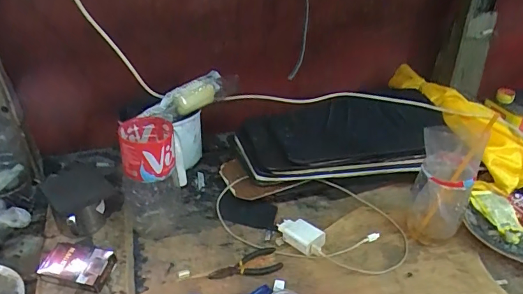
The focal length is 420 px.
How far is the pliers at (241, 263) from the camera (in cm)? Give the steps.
Edge pixels: (211, 279), (280, 262)
True size parallel to the image plane ≈ 11.5 cm
Size in pixels = √((280 − 211)² + (279 − 262)²) = 71 px
Distance from the camera = focal length × true size ÷ size in pixels = 420 × 11.5 ÷ 71 = 68.0 cm
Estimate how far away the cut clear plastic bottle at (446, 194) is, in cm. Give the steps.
Edge pixels: (448, 128), (422, 243)
True size parallel to the image plane ≈ 20.3 cm
Size in pixels = √((448 − 422)² + (243 − 128)²) = 118 px
Distance from the camera = focal length × true size ÷ size in pixels = 420 × 20.3 ÷ 118 = 72.3 cm
